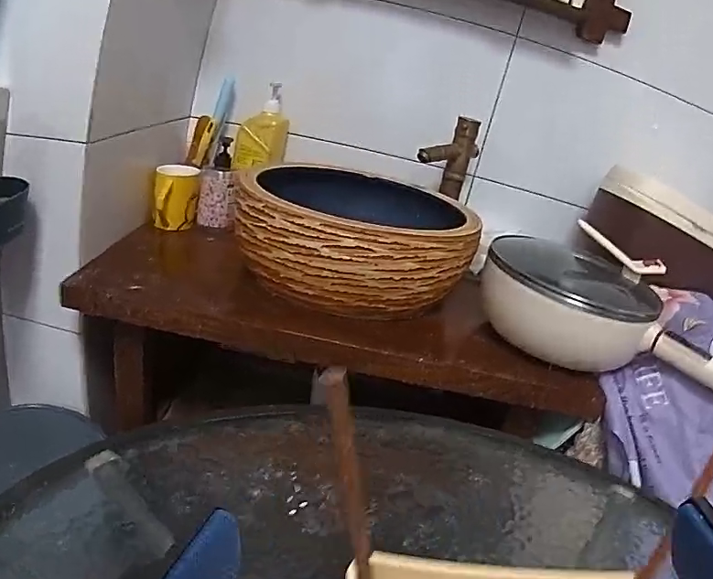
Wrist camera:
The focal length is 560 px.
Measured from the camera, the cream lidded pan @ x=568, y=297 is 700 mm away.
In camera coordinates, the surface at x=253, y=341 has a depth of 730 mm.
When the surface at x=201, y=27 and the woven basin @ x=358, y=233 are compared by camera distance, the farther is the surface at x=201, y=27.
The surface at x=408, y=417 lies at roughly 600 mm from the camera.
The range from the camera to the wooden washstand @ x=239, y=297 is 786 mm.
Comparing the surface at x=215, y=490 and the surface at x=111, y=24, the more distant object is the surface at x=111, y=24.
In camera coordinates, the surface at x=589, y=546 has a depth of 441 mm.
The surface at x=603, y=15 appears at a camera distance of 898 mm.
